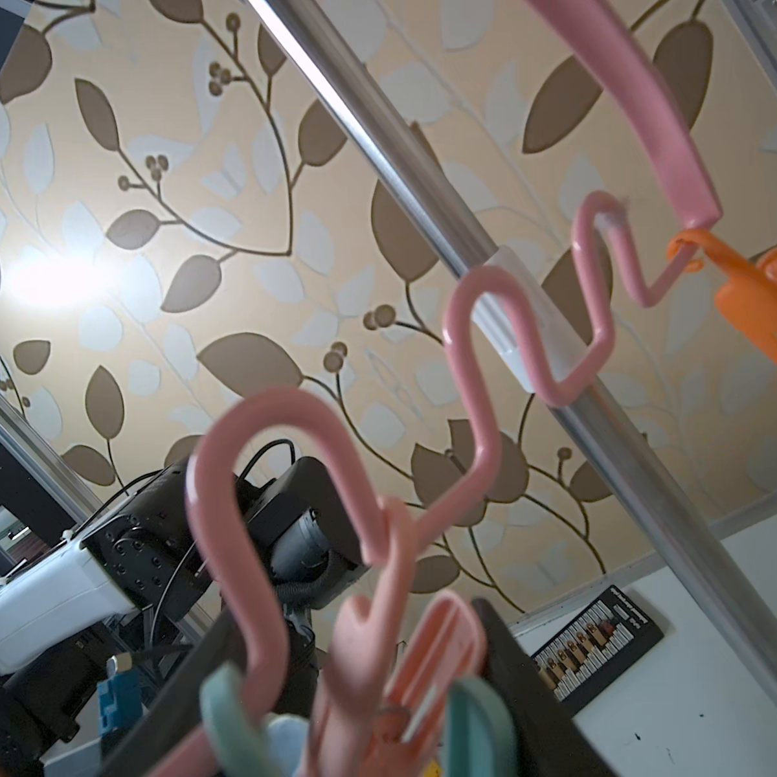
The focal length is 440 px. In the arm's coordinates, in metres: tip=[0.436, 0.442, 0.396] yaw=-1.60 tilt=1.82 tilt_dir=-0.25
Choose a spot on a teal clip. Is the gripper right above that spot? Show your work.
Teal clip: at (232, 713)
Spot straight below the gripper: (390, 671)
Error right in the image ≈ -0.011 m
Error up in the image ≈ -0.027 m
Image right, in the arm's axes = (cos(yaw), sin(yaw)) = (cos(-1.60), sin(-1.60)) = (-0.029, -1.000)
Image up, in the arm's axes = (-sin(yaw), cos(yaw)) = (1.000, -0.029)
Move = error right · image right + error up · image up = -0.011 · (-0.029, -1.000) + (-0.027) · (1.000, -0.029) = (-0.027, 0.012) m
New position = tip + move = (0.436, 0.442) + (-0.027, 0.012) = (0.409, 0.454) m
Length of the move = √((-0.027)² + 0.012²) = 0.030 m
Lined up (within 0.02 m)? 0.030 ≥ 0.02, so no
